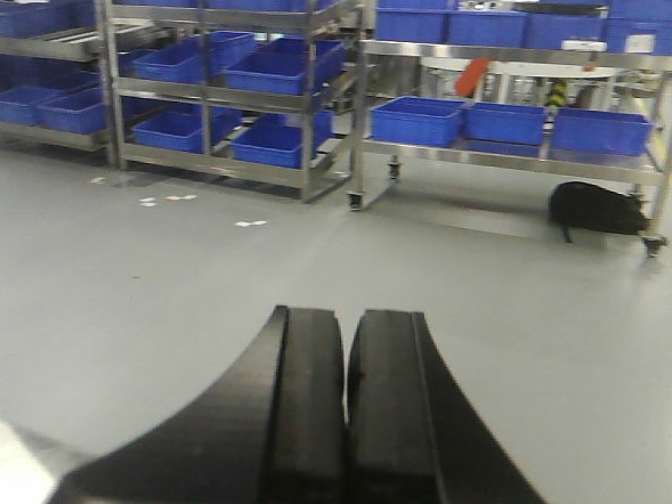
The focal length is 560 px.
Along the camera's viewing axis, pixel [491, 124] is 2.9 metres out.
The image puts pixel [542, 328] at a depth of 1.9 metres.
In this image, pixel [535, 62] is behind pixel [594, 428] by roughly 1.0 metres.
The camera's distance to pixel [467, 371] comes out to 1.7 metres.
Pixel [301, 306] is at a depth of 2.0 metres.
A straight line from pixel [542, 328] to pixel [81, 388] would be 1.4 metres long.
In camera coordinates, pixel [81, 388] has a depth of 1.6 metres.
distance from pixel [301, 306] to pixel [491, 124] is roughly 1.6 metres
